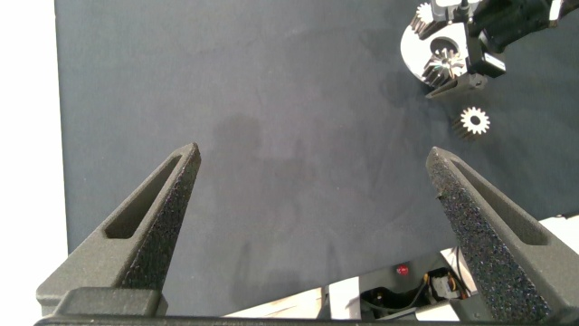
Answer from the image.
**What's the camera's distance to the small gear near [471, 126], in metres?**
0.406

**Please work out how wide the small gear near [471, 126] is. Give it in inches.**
1.8

